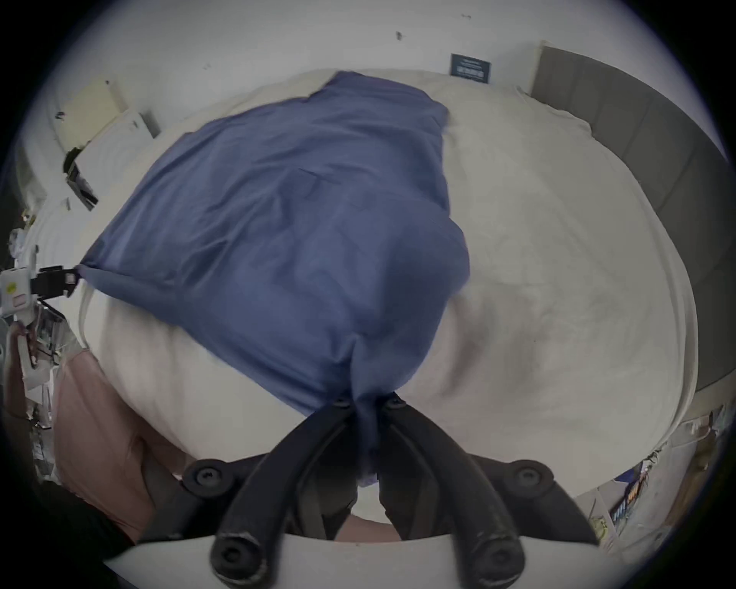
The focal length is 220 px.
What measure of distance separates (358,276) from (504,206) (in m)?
0.143

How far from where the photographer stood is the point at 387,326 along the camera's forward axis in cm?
11.5

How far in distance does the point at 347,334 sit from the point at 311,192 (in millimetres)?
114

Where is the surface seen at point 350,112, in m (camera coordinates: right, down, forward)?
(-0.020, -0.210, 0.194)

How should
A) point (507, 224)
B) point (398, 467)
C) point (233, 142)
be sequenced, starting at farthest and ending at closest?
point (233, 142)
point (507, 224)
point (398, 467)

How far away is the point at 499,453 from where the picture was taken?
0.094 metres

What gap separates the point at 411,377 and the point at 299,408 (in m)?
0.066

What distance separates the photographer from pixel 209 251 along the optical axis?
13.6cm

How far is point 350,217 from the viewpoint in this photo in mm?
142

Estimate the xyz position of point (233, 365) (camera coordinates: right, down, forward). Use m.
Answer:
(-0.085, 0.045, 0.117)

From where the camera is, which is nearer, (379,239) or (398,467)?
(398,467)

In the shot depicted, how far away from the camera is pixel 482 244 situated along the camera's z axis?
0.139 metres

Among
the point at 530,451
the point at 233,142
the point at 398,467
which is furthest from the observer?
the point at 233,142

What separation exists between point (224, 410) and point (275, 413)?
39 millimetres

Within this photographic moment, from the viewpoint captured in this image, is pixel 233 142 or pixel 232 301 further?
pixel 233 142

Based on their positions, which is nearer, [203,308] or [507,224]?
[203,308]

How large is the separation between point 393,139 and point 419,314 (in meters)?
0.169

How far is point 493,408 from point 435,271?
0.297 ft

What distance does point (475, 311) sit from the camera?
0.123m

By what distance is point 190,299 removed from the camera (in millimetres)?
126

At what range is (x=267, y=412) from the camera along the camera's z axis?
0.109 meters

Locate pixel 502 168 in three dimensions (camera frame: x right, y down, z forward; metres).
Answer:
(0.142, -0.133, 0.177)

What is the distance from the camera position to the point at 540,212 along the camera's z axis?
152mm
